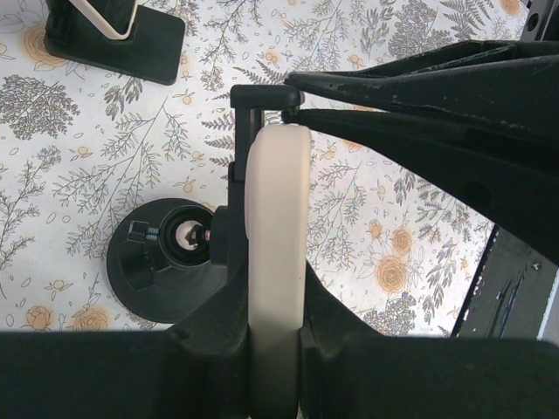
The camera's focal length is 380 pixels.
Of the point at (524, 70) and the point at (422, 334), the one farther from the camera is the point at (422, 334).
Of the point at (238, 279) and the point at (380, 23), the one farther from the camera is the point at (380, 23).
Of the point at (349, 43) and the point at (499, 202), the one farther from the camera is the point at (349, 43).
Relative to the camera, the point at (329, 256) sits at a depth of 404 millimeters.
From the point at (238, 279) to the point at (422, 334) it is 388 millimeters.
